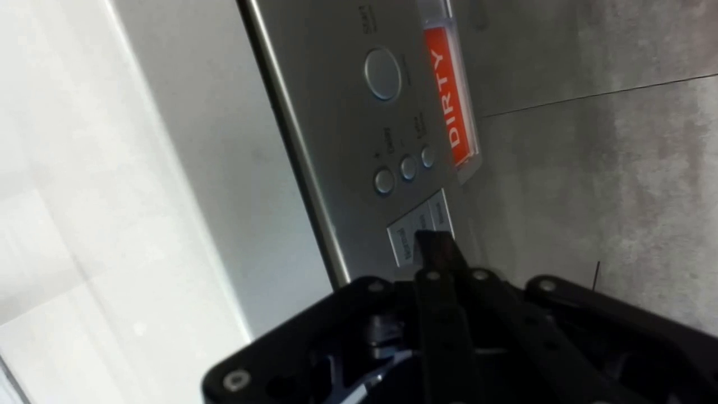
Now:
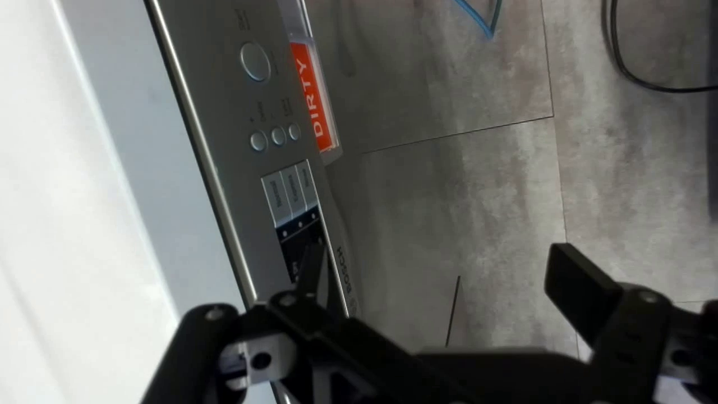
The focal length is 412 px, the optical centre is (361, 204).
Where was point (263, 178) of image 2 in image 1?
[390, 227]
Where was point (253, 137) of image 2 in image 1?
[379, 176]
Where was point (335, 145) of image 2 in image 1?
[474, 152]
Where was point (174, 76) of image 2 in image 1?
[284, 118]
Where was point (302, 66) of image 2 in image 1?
[437, 58]
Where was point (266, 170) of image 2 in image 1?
[394, 216]
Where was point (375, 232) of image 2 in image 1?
[498, 203]
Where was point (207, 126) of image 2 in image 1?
[323, 177]
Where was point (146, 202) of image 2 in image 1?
[251, 295]
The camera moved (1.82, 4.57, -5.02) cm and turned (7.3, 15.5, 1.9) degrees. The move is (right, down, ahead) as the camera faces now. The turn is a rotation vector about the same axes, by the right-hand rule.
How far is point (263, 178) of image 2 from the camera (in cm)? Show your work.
In image 1: (390, 227)
Lens distortion: small
Without the rotation = (390, 227) rotated by (-7.3, -15.5, -1.9) degrees = (278, 282)
Parallax in y = 282 - 178 = 104 px
Pixels from centre = 282 - 204 = 78 px
Depth = (focal length · move down - pixels from centre · move ahead) / parallax = (412 · 4.57 - 78 · (-5.02)) / 104 = (1882.84 - (-391.56)) / 104 = 2274.4 / 104 = 21.9 cm
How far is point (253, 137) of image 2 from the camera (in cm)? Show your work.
In image 1: (379, 176)
Lens distortion: small
Without the rotation = (379, 176) rotated by (-7.3, -15.5, -1.9) degrees = (266, 230)
Parallax in y = 230 - 137 = 93 px
Pixels from centre = 230 - 204 = 26 px
Depth = (focal length · move down - pixels from centre · move ahead) / parallax = (412 · 4.57 - 26 · (-5.02)) / 93 = (1882.84 - (-130.52)) / 93 = 2013.36 / 93 = 21.6 cm
